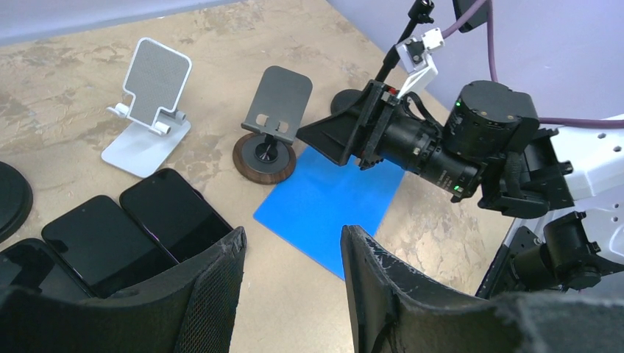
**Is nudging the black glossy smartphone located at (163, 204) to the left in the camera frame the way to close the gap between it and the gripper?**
no

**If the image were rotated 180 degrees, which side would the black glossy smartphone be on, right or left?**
right

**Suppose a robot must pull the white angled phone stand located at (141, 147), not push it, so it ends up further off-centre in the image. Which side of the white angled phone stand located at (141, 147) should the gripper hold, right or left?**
left

